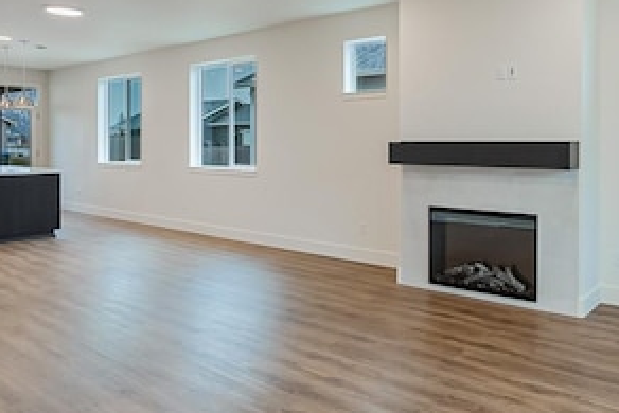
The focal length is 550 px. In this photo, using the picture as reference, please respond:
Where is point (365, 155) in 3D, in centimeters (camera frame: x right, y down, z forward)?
(64, -56, 587)

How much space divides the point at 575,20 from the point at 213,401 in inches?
134

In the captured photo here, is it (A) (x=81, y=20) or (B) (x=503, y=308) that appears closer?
(B) (x=503, y=308)

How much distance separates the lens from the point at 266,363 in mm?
3449

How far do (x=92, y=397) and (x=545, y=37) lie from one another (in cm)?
367

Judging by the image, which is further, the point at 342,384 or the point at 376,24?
the point at 376,24

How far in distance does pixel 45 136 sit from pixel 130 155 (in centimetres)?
292

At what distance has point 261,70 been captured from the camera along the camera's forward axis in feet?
23.2

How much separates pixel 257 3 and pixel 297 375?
3945 millimetres

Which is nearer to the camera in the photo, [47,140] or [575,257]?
[575,257]

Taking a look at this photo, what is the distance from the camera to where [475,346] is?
11.4 ft

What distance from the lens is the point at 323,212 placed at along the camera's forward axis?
6454 millimetres

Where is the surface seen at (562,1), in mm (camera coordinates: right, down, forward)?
(1898, -1541, 3735)

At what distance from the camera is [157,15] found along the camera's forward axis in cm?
652

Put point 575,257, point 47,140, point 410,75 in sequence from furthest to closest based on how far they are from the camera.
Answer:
point 47,140 > point 410,75 > point 575,257

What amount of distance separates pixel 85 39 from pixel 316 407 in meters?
6.96

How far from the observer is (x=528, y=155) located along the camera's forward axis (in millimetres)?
3938

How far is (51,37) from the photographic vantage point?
8.11 m

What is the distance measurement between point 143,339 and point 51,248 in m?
4.04

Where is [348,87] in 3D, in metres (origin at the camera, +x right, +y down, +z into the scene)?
(0.47, -1.32, 6.01)

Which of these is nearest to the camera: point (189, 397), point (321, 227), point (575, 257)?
point (189, 397)

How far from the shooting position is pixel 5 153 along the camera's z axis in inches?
466

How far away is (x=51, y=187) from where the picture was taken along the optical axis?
8408 mm
